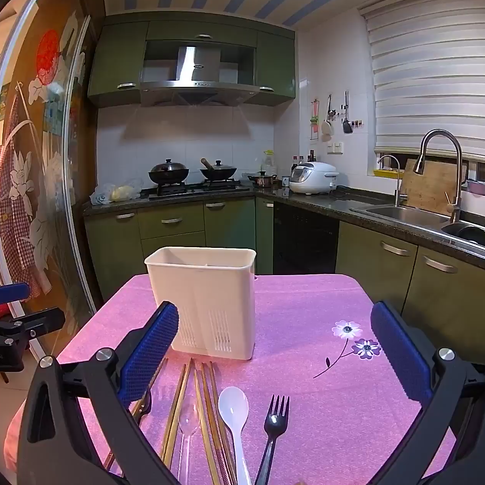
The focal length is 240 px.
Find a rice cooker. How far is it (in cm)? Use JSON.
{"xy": [313, 178], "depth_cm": 145.7}
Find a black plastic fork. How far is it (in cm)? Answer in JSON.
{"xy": [273, 427], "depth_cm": 21.0}
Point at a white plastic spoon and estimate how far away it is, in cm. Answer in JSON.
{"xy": [233, 412], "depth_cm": 22.3}
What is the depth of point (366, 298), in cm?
48.2
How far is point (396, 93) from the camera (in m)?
1.19
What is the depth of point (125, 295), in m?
0.47
